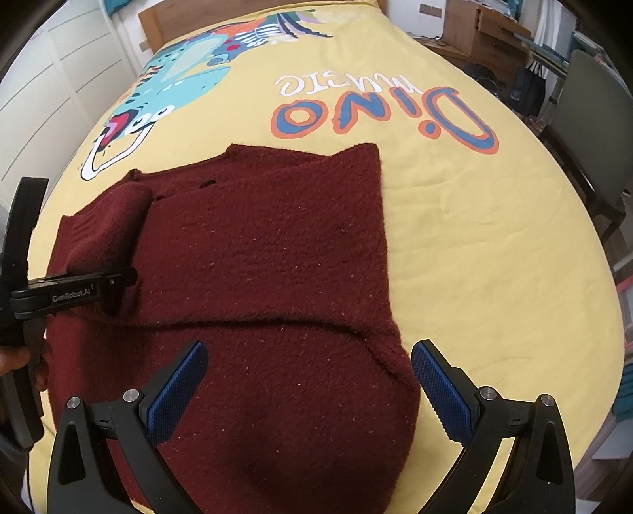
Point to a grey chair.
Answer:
[589,115]

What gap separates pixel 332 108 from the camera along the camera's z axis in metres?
0.294

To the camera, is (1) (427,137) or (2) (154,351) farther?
(1) (427,137)

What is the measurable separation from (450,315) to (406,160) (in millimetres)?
171

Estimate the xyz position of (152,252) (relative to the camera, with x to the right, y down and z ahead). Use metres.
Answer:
(-0.165, -0.017, 0.211)

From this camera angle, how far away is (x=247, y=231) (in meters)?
0.204

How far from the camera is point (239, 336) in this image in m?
0.179

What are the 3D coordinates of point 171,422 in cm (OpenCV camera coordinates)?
(-5.2, 5.6, 6.5)

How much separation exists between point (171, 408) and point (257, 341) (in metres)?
0.109

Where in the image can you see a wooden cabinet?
(470, 23)

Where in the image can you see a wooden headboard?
(191, 21)

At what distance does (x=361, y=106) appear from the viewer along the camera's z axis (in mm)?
290

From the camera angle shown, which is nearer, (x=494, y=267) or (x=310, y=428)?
(x=310, y=428)

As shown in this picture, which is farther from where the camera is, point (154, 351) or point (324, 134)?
point (324, 134)

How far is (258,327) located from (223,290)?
42 mm

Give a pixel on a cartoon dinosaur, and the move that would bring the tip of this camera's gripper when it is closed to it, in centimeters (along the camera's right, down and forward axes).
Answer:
(178,94), offset (-34.8, -48.8, 30.4)

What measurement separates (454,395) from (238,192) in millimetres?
231

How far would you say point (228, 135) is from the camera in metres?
0.290

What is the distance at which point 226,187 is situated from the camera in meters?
0.227

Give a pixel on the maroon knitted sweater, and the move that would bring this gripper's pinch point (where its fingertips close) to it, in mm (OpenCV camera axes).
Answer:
(269, 253), offset (-36, -50, 65)

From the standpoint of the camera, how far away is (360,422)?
14.5 cm

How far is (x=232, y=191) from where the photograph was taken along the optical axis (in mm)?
224
